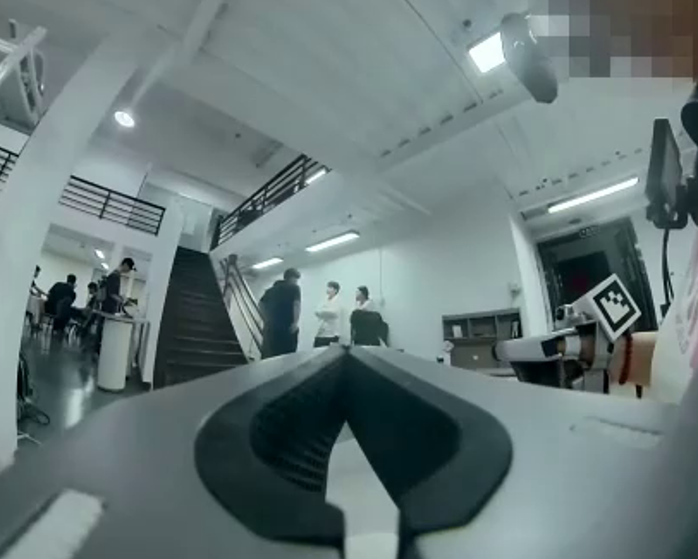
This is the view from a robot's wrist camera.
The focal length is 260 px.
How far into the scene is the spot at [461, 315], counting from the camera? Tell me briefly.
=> Approximately 9.3 feet.
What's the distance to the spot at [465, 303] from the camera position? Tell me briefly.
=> Roughly 9.5 feet from the viewpoint.
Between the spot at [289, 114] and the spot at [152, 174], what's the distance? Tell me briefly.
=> Best guess: 24.1 feet.
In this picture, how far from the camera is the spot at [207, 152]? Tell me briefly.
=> Close to 19.4 feet.
